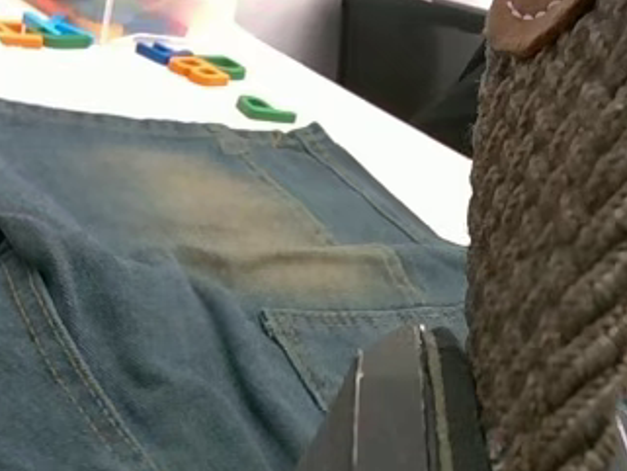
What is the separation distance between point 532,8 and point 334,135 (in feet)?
1.864

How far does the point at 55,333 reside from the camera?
282mm

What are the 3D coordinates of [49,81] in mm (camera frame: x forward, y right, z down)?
(556, -174, -101)

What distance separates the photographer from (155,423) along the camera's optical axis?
261 mm

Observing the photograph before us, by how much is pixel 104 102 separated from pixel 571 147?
20.32 inches

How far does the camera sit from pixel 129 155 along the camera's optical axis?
47.2 cm

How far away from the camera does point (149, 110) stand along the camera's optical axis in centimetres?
56.4

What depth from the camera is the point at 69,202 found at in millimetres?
386

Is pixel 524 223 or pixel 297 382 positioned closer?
pixel 524 223

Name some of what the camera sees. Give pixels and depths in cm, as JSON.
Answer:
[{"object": "braided belt", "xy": [563, 337], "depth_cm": 6.0}]

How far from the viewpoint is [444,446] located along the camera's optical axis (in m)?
0.065

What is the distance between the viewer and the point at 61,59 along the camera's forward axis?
600mm

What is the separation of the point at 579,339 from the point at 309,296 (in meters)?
0.314

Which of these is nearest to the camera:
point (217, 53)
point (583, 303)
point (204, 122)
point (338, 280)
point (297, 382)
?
point (583, 303)

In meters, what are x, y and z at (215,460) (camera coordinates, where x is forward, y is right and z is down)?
(0.252, -0.032, 0.073)

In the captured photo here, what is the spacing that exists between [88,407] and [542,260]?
22.4cm

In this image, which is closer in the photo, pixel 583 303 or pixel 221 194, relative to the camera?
pixel 583 303

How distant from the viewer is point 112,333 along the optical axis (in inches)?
11.24
